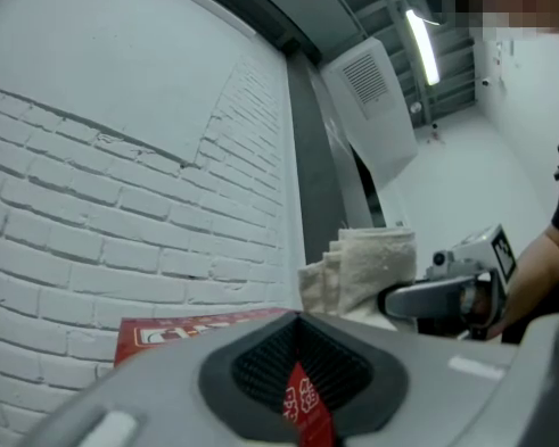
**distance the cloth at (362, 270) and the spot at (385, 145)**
Approx. 301.2 cm.

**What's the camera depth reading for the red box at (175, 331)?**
Approx. 20.2 cm.

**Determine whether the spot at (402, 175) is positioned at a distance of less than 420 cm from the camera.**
Yes.

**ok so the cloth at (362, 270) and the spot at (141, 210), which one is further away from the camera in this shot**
The spot at (141, 210).

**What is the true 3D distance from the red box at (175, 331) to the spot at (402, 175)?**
Approx. 341.7 cm.

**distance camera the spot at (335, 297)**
Approx. 14.7 cm.

